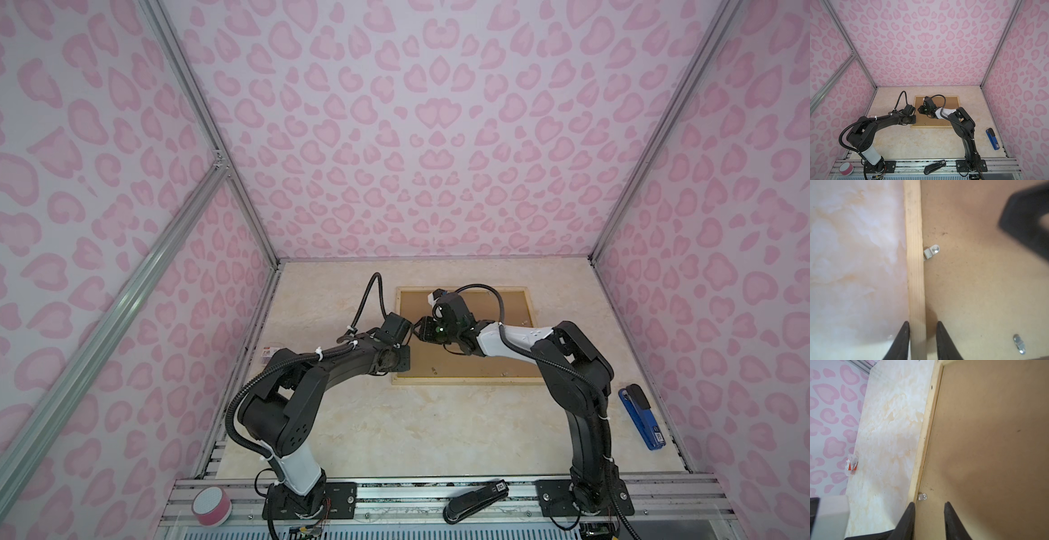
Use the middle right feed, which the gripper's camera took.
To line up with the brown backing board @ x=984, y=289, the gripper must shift right.
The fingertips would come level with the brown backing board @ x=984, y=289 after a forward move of 2 centimeters.
